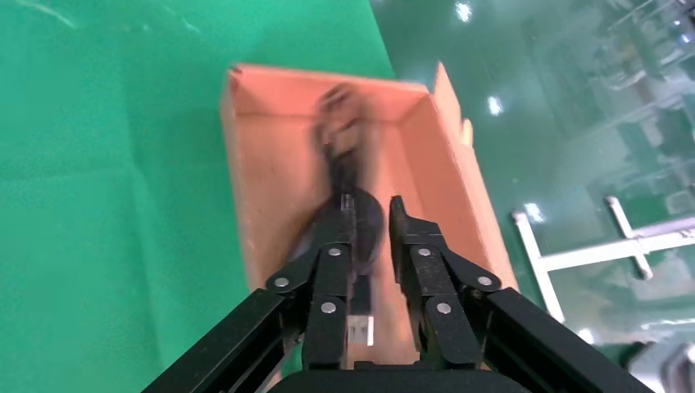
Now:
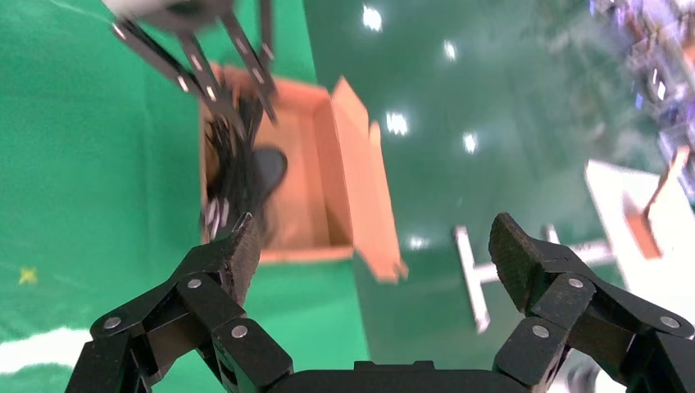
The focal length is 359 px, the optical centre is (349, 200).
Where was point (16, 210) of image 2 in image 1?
out of view
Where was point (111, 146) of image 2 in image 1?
[96, 249]
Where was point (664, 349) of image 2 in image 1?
on the gripper
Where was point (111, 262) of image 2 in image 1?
out of view
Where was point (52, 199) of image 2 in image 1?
out of view
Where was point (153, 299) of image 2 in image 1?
on the gripper
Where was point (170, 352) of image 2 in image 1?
on the gripper
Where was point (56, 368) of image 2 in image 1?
out of view
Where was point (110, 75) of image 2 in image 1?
[82, 116]
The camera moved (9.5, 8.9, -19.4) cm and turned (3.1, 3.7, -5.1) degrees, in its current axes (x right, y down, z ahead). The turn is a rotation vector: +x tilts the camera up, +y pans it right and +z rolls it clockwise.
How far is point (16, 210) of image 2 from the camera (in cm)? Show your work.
In image 1: out of view, so can't triangulate
Depth ~ 33.8 cm
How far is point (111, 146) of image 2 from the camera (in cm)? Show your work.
In image 1: (96, 249)
Lens distortion: small
Without the rotation = (96, 249) rotated by (-3.1, -3.7, 5.1) degrees = (53, 247)
Disparity in y = 247 - 146 = 101 px
Pixels from centre = 247 - 200 = 47 px
Depth = (focal length * move down - pixels from centre * move ahead) / disparity = (359 * 8.9 - 47 * (-19.4)) / 101 = (3195.1 - (-911.8)) / 101 = 4106.9 / 101 = 40.7 cm
